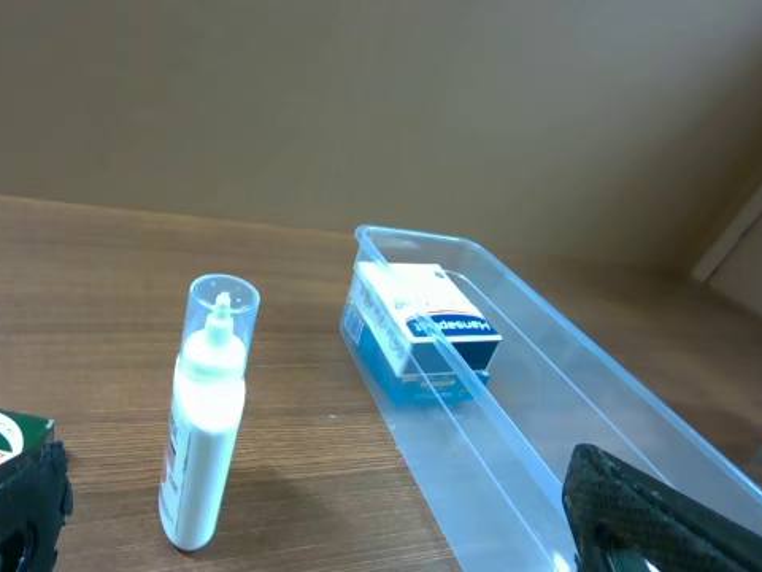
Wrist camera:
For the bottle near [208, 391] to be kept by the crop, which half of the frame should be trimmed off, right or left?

right

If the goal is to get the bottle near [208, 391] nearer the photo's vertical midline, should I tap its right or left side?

left

